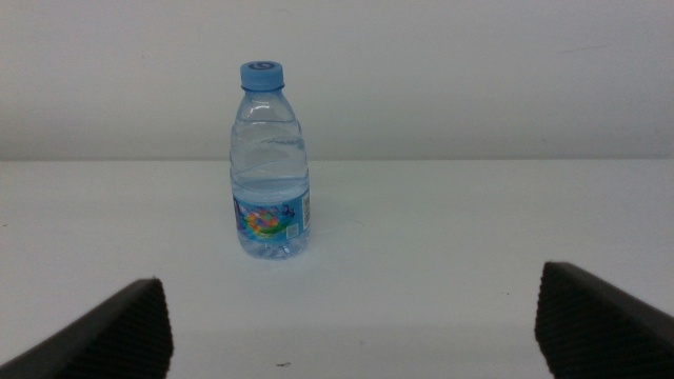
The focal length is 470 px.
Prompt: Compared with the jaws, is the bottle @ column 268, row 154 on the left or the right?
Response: Left

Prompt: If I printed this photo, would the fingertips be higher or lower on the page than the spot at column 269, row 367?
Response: Higher

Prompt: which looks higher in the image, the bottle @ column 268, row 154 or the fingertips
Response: The bottle @ column 268, row 154

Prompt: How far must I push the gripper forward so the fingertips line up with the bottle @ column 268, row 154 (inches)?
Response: Roughly 9.8 inches

